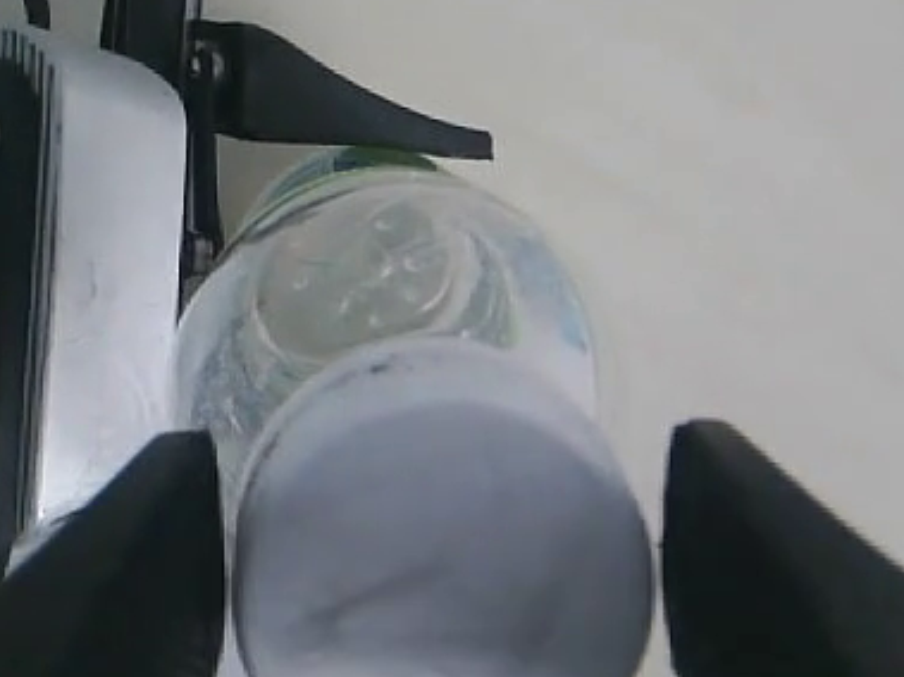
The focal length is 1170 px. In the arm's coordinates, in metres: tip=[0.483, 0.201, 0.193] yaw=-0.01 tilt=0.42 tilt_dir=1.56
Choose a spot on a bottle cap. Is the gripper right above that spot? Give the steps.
Bottle cap: pixel (444, 582)
Where the gripper would land: (444, 518)
Offset right in the image: about 0.000 m
Offset up in the image: about -0.002 m
Image right, in the arm's axes = (cos(yaw), sin(yaw)) = (cos(-0.01), sin(-0.01)) = (1.000, -0.010)
Image up, in the arm's axes = (-sin(yaw), cos(yaw)) = (0.010, 1.000)
Move = offset right * image right + offset up * image up = 0.000 * (1.000, -0.010) + (-0.002) * (0.010, 1.000) = (0.000, -0.002) m
Goal = tip + move = (0.483, 0.201) + (0.000, -0.002) = (0.483, 0.199) m
Length of the move = sqrt(0.000^2 + (-0.002)^2) = 0.002 m
Lined up (within 0.02 m)? 0.002 < 0.02, so yes
